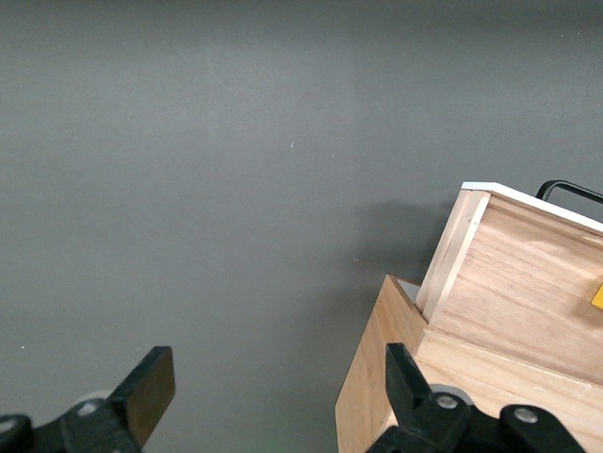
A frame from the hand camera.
Question: Q: lateral offset of the black handle at (547, 188) from the end effector's fingertips.
Answer: 11.2 inches to the right.

Question: Teleop check — nudging the hand 20 inches forward, would it still be short of the black handle at (547, 188)?
Answer: No.

